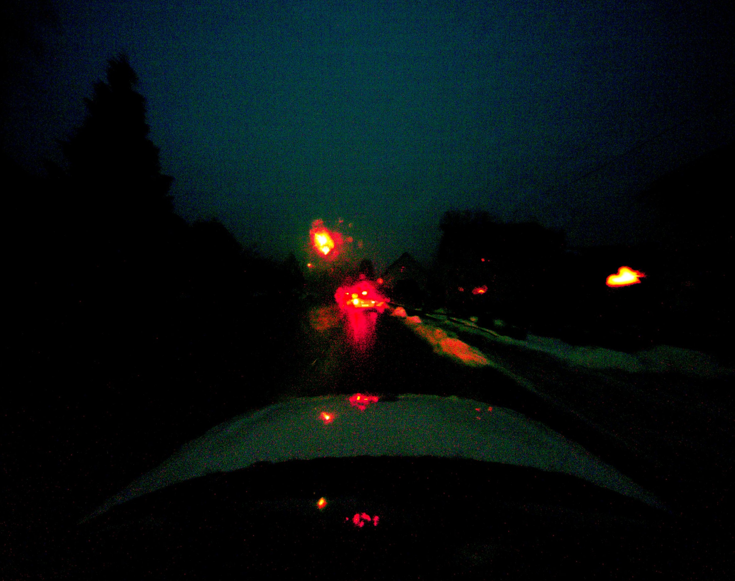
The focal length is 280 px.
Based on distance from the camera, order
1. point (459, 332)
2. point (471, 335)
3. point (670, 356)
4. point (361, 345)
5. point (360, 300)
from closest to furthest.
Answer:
point (670, 356) < point (361, 345) < point (471, 335) < point (459, 332) < point (360, 300)

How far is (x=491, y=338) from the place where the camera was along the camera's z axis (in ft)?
27.6

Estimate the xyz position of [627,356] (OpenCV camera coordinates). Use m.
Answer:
(4.88, 1.27, 5.27)

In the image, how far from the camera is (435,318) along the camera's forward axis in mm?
14707

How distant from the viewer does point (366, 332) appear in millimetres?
10020

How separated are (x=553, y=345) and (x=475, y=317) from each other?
4017 millimetres

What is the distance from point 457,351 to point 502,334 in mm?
3435

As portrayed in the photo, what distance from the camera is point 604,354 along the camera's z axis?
17.9ft

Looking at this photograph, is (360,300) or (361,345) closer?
(361,345)

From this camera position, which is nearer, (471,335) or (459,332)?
(471,335)

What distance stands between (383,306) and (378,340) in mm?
15649

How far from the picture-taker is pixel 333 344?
7858mm

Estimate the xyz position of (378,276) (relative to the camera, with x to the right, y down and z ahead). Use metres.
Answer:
(0.91, -1.72, 39.84)

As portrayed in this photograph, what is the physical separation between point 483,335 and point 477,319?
1847 millimetres

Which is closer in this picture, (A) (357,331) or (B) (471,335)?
(B) (471,335)

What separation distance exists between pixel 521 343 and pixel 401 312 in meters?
9.86

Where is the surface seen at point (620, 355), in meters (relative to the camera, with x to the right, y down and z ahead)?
(4.81, 1.28, 5.34)

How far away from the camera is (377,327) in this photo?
11.4m

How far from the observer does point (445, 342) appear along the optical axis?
22.3 ft

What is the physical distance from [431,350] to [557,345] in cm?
367

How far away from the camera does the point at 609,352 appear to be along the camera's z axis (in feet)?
17.9

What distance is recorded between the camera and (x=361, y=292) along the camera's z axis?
20516 mm

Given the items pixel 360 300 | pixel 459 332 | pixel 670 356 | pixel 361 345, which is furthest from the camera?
pixel 360 300
